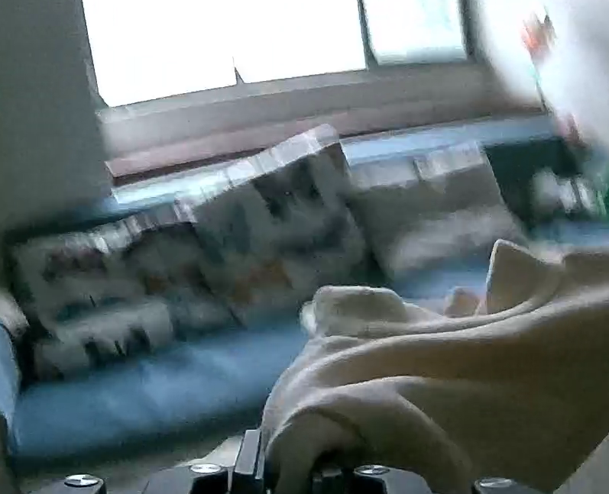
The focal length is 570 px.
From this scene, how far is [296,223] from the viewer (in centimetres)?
187.9

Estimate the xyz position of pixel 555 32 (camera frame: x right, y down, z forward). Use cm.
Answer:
(123.1, -108.1, 247.2)

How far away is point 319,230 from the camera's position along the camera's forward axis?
1899mm

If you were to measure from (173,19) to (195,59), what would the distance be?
0.234m

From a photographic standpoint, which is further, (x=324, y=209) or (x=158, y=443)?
(x=324, y=209)

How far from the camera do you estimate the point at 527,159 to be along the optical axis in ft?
7.622

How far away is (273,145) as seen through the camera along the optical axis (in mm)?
2341

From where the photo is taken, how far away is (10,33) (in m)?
1.658

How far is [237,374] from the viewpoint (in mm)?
1382

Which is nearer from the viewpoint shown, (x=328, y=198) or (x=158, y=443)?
(x=158, y=443)

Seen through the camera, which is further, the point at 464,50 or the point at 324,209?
the point at 464,50

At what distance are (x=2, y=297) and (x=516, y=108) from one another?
8.095 ft

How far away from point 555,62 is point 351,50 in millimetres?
1055

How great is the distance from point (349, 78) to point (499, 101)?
84.6cm

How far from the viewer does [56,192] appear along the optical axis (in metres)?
1.837

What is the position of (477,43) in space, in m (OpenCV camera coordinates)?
(0.997, -1.199, 3.056)

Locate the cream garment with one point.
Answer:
(475, 372)

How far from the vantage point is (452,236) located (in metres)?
1.933
